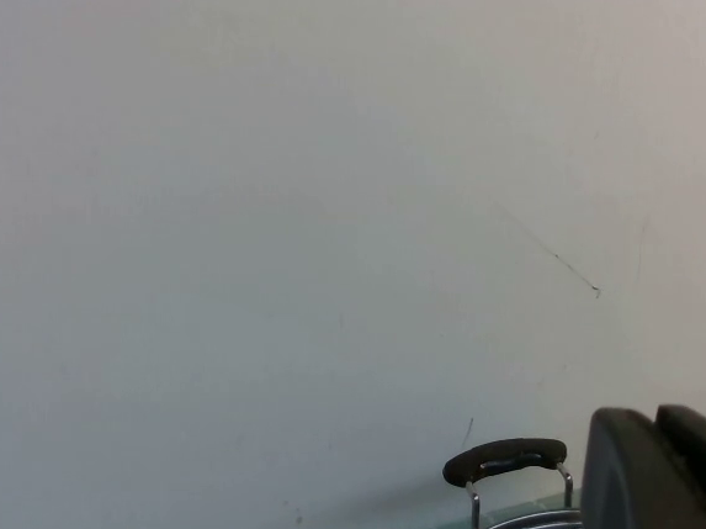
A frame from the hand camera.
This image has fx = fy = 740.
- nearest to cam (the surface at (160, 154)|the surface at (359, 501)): the surface at (160, 154)
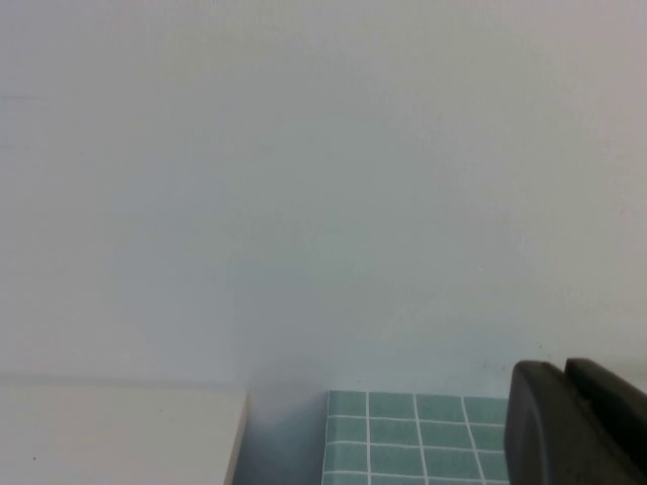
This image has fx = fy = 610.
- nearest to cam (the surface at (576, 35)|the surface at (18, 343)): the surface at (576, 35)
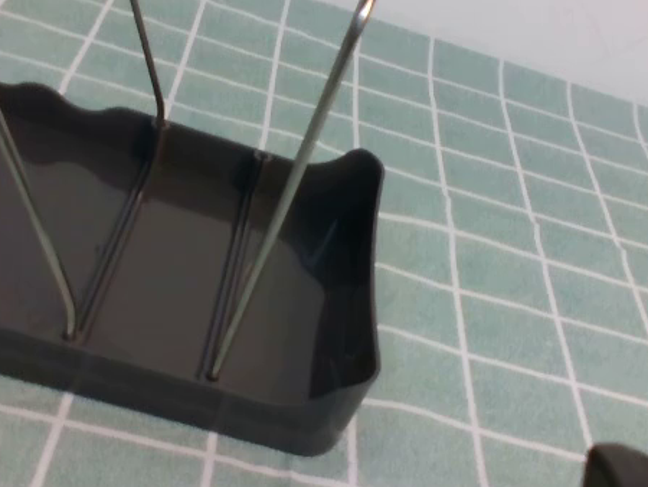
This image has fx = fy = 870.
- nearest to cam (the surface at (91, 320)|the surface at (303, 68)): the surface at (91, 320)
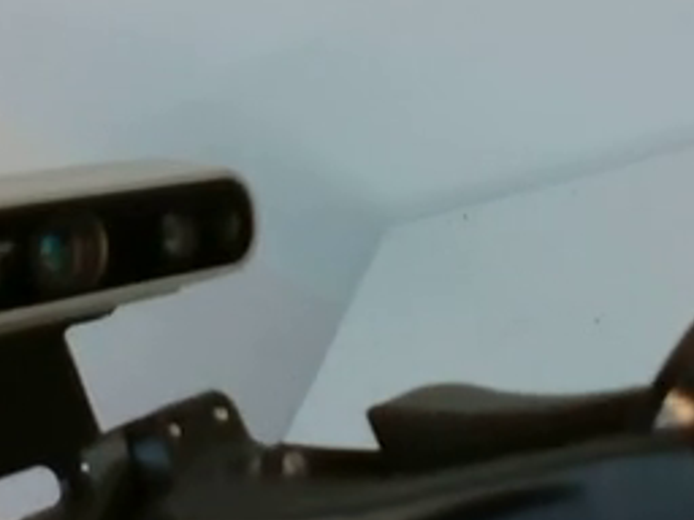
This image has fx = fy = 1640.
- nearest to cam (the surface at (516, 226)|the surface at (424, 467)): the surface at (424, 467)
